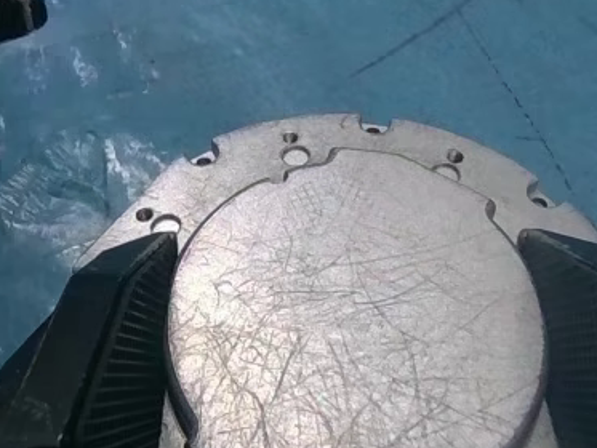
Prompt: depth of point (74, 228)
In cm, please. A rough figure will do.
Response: 15

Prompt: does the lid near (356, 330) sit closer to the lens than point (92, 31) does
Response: yep

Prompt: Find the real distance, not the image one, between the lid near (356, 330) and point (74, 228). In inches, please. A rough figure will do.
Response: 3

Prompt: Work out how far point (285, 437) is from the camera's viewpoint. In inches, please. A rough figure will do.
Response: 3

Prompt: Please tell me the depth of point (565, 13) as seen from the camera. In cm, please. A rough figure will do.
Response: 21

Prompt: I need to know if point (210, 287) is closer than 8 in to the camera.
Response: yep

